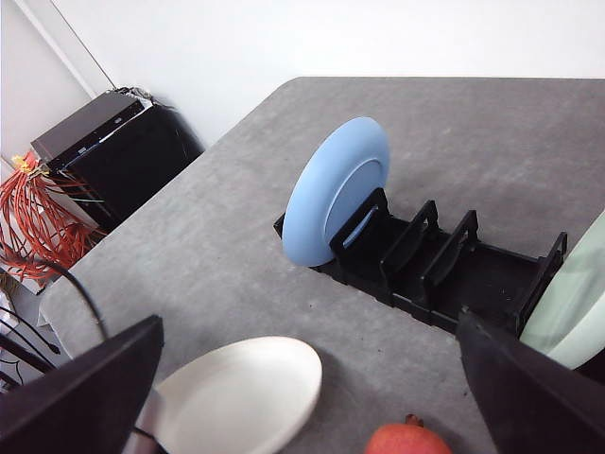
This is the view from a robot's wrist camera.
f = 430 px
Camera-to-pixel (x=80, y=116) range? The camera is separated from pixel (x=80, y=116) by 71.9in.
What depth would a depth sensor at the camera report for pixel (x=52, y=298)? The photo places pixel (x=52, y=298) at a depth of 31.9in.
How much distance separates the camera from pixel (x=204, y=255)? From where the picture was taken, pixel (x=204, y=255) is about 28.5in away.
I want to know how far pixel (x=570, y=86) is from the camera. The estimated depth of pixel (x=570, y=86) from the camera is 26.0in.
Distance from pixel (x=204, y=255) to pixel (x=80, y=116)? Going straight from pixel (x=80, y=116) to pixel (x=204, y=255) covers 57.2in.
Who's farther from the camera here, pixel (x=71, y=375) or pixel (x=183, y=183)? Of pixel (x=71, y=375) and pixel (x=183, y=183), the camera is farther from pixel (x=183, y=183).
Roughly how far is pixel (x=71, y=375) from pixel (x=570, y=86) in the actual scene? The segment joining pixel (x=71, y=375) and pixel (x=570, y=86) has a length of 30.3in.
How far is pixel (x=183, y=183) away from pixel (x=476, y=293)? Pixel (x=476, y=293) lies at a distance from pixel (x=183, y=183) of about 26.8in.
